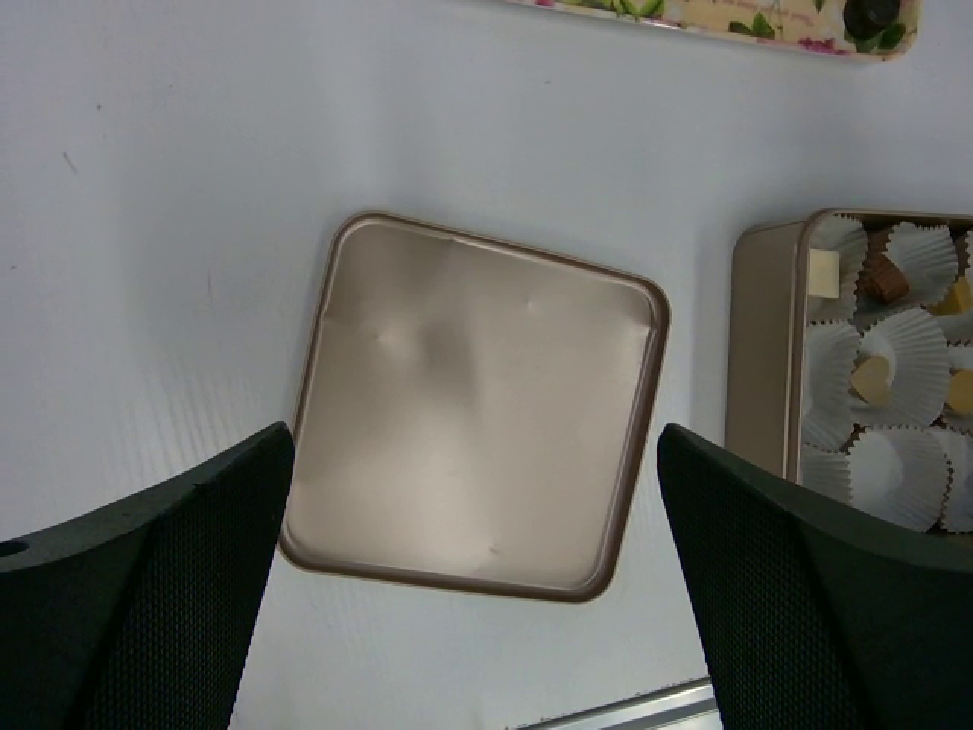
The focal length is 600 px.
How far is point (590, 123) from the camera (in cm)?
32.2
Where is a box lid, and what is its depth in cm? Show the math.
Location: (479, 402)
Endpoints: (439, 587), (507, 244)
Span in the image = sqrt((507 - 439)**2 + (587 - 244)**2) = 350 px
Real span ~ 18.9 cm
Depth = focal length * real span / span in the image = 600 * 18.9 / 350 = 32.4 cm
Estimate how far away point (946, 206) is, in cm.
37.2
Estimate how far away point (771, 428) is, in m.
0.314
